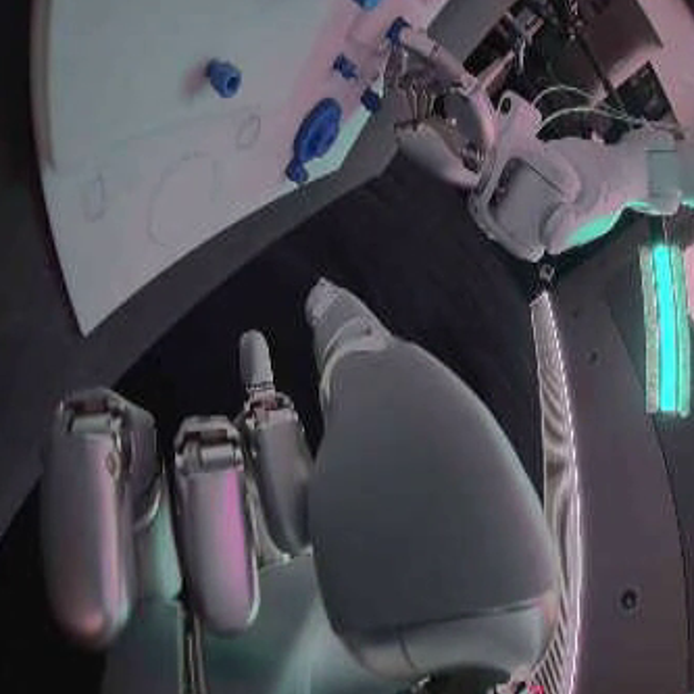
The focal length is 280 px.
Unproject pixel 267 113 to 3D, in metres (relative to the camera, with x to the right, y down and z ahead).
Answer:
(-0.058, -0.145, 0.186)

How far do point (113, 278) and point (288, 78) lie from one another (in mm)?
167

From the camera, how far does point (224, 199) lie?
8.51 inches

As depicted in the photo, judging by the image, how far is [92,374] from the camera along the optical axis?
18.4 centimetres

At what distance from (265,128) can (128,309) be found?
0.17m

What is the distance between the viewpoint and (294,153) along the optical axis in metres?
0.26

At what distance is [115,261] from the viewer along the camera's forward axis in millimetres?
142

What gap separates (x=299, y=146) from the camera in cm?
25.2

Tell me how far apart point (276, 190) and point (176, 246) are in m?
0.14

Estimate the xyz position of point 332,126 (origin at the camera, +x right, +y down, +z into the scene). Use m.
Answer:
(-0.013, -0.181, 0.257)

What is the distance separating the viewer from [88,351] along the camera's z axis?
167 millimetres

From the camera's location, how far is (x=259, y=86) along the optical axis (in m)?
0.15

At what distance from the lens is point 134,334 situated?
8.85 inches

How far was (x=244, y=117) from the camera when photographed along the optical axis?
6.61 inches

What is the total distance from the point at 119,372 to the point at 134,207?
165 mm

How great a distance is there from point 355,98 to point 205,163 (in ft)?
0.68

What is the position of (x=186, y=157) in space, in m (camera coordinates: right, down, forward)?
(-0.098, -0.098, 0.146)
